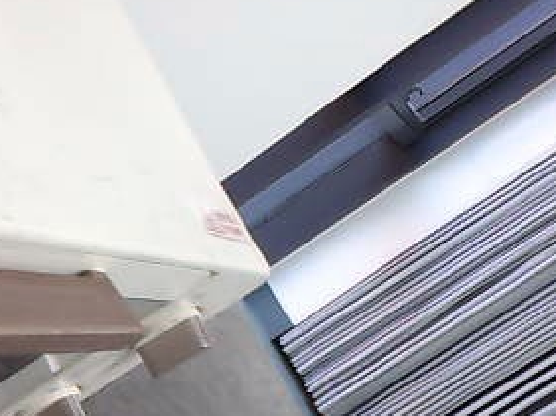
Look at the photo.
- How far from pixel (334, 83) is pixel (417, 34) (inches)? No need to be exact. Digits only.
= 7
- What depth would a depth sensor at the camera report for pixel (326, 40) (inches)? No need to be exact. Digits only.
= 58
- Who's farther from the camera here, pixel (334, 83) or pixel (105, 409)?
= pixel (334, 83)
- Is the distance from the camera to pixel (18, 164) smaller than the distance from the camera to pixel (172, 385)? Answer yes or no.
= yes
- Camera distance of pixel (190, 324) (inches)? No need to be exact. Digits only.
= 17
